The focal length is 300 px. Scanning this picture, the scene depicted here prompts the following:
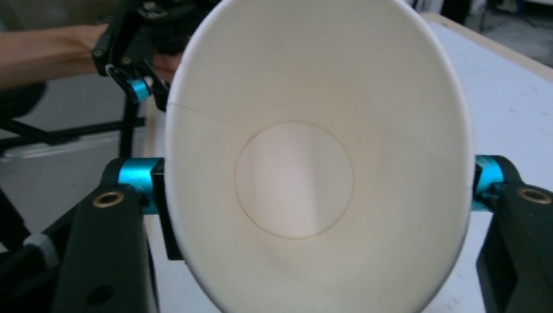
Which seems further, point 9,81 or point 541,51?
point 541,51

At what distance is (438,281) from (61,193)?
4.418 ft

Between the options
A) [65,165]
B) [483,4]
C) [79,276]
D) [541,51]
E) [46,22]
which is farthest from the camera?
[483,4]

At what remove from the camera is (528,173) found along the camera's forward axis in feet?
0.91

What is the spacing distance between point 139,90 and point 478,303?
0.28 metres

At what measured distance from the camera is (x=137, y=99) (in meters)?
0.23

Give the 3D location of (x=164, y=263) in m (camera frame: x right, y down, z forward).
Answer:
(-0.089, 0.085, 0.238)

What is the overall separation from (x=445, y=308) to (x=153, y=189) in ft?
0.70

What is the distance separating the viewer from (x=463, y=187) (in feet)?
0.24

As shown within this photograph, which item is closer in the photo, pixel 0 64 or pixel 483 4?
pixel 0 64

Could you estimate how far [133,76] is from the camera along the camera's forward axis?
23.0cm

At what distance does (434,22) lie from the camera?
55.4cm

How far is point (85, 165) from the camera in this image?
47.90 inches

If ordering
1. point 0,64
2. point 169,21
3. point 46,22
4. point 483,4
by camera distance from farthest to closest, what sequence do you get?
point 483,4
point 46,22
point 0,64
point 169,21

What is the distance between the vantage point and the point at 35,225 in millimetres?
1021

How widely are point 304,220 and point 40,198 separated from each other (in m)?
1.33

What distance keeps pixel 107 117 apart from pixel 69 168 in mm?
317

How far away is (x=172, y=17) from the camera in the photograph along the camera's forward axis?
256 millimetres

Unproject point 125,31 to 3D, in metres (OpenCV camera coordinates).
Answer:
(-0.125, -0.104, 0.248)

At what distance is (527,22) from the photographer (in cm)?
215.3

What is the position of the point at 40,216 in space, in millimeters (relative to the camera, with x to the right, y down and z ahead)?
(-818, 209, 1044)

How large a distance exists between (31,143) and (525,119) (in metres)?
1.70

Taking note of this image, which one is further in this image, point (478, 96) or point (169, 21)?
point (478, 96)
